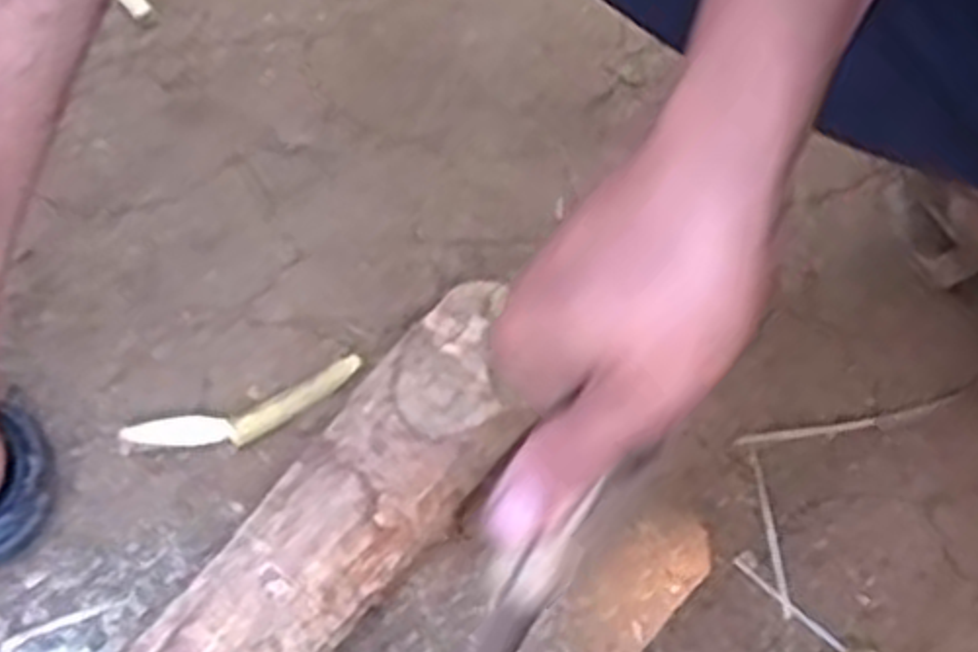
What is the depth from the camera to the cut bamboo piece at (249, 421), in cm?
61.0
